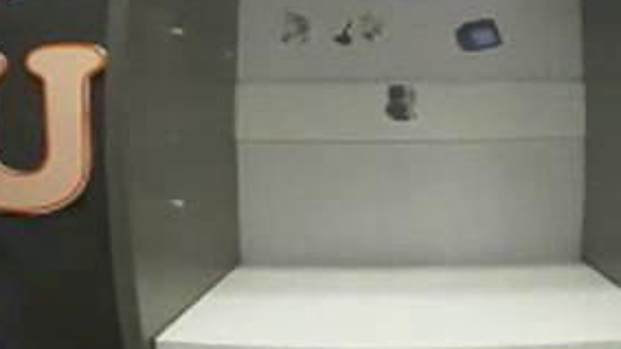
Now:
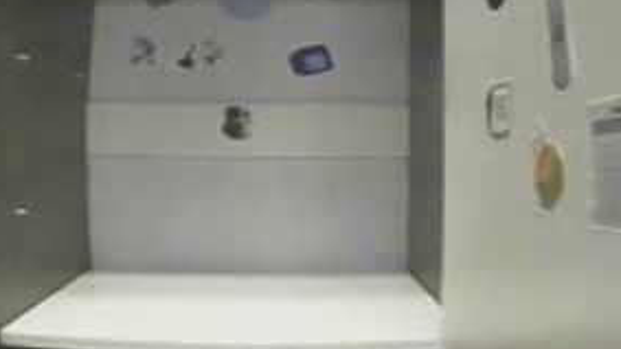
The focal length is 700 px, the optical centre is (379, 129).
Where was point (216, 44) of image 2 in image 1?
[374, 20]
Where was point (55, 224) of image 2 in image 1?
[209, 217]
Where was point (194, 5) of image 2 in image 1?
out of view
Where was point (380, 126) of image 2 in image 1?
[555, 104]
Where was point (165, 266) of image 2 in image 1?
[325, 260]
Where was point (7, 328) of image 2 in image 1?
[163, 332]
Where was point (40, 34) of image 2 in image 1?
[194, 7]
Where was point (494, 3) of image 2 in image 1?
out of view
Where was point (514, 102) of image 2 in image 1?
out of view
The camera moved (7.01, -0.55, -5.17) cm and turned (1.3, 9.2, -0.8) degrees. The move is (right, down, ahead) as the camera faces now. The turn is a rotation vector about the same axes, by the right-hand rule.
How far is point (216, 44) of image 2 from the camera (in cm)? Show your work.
In image 1: (374, 20)
Lens distortion: too large to triangulate
Depth ≈ 85.2 cm
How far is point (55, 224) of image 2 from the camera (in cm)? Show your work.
In image 1: (209, 217)
Lens distortion: too large to triangulate
Depth ≈ 68.3 cm
